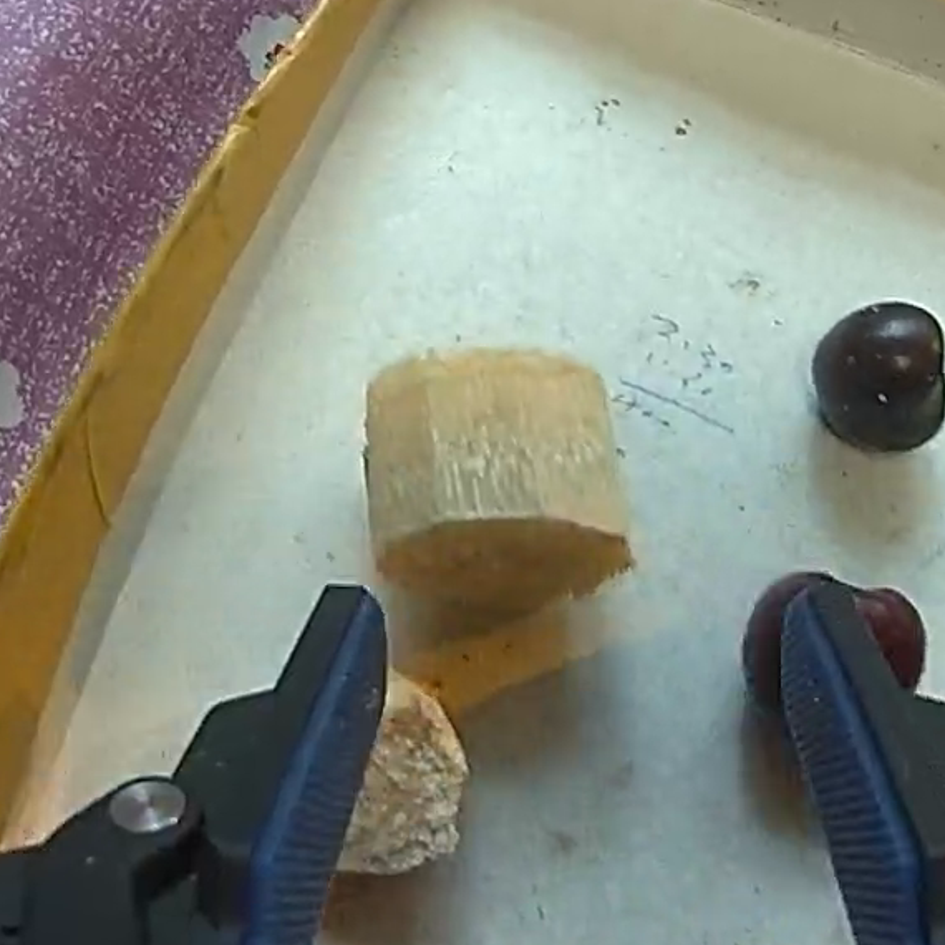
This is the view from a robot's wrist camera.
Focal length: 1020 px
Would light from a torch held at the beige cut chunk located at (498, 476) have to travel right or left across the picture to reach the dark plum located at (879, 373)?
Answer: right
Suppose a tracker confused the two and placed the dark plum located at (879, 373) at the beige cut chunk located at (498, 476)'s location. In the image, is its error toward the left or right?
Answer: left
